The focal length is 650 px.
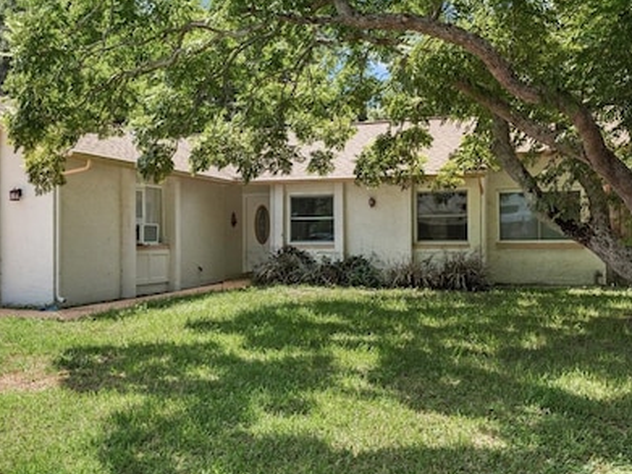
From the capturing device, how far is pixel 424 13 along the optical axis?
27.3 feet

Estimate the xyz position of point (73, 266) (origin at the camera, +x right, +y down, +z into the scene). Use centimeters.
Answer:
(-470, 57, 1216)

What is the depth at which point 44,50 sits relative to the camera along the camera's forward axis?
291 inches

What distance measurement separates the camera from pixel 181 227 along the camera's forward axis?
15.8 metres

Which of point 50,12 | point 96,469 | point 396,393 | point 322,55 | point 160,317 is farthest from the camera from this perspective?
point 322,55

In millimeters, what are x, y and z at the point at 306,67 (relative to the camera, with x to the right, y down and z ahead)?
(-187, -3040, 11526)

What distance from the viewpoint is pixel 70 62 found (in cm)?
796

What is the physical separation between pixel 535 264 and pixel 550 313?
17.8 ft

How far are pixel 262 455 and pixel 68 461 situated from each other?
131 centimetres

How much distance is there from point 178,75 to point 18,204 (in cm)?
434

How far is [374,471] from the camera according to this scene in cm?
427

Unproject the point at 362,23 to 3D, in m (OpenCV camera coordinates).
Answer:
(0.52, -2.42, 7.35)

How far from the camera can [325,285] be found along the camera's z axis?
51.3 feet

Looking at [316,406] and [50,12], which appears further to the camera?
[50,12]

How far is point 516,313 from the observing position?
11.2m

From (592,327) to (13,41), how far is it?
28.6 feet

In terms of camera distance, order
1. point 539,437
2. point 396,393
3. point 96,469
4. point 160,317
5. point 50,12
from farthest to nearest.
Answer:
point 160,317 > point 50,12 > point 396,393 > point 539,437 > point 96,469

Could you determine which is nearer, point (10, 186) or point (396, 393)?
point (396, 393)

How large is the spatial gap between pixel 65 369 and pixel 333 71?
804cm

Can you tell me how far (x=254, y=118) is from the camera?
40.1 feet

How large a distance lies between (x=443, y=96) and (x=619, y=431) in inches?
204

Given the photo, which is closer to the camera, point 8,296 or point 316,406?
point 316,406

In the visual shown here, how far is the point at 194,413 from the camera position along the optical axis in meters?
5.34
